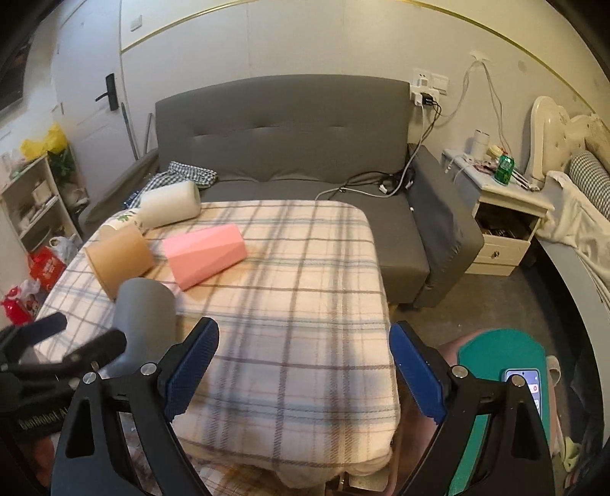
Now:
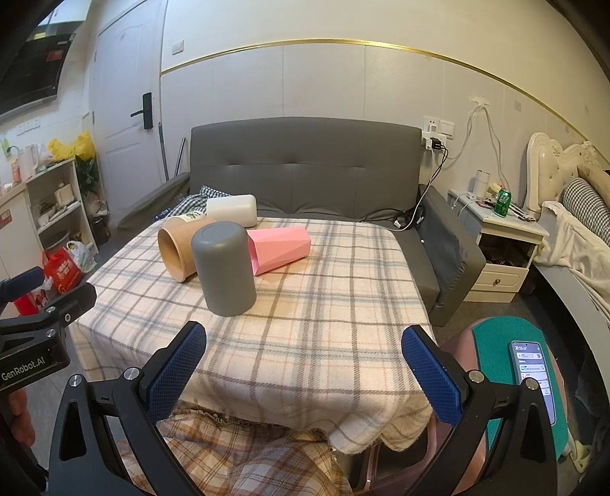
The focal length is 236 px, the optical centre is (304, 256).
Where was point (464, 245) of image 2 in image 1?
[459, 222]
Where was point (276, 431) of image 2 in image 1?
hidden
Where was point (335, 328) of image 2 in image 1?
[260, 373]
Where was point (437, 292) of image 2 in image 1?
[426, 274]
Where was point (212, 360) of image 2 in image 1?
hidden
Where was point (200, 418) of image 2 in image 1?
hidden
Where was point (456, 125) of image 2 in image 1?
[451, 80]
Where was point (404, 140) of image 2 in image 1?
[390, 96]
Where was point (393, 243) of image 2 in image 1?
[363, 230]
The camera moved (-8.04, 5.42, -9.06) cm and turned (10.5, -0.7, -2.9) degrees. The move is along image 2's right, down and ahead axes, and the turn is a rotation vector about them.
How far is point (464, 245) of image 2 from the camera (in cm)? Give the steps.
Same point in image 1: (459, 222)
Lens distortion: too large to triangulate
Estimated depth: about 57.6 cm
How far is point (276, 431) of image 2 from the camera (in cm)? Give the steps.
Same point in image 1: hidden, so can't triangulate
Estimated depth: about 31.9 cm
